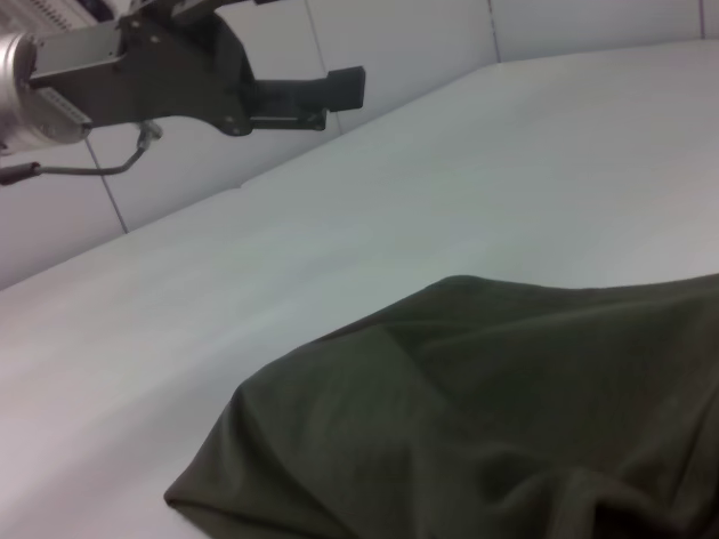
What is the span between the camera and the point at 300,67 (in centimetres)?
105.4

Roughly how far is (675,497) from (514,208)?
1.218 feet

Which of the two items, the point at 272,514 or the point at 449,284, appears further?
the point at 449,284

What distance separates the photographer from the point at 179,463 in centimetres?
39.4

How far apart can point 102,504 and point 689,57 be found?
3.037 feet

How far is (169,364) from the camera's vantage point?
0.52 m

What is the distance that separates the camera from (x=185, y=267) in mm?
713

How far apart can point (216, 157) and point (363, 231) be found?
397 mm

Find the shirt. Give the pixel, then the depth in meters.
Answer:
[507, 420], 0.346 meters

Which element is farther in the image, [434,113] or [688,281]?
[434,113]

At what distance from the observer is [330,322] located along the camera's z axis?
1.660 feet

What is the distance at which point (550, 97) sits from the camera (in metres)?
0.97

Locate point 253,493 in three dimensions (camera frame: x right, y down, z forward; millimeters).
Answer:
(-53, 113, 350)

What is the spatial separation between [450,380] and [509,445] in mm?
70

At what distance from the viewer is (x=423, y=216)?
0.66 metres

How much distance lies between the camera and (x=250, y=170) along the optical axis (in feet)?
3.35

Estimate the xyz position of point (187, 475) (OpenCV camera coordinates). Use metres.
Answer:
(-0.094, 0.112, 0.379)

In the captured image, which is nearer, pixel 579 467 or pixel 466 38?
pixel 579 467
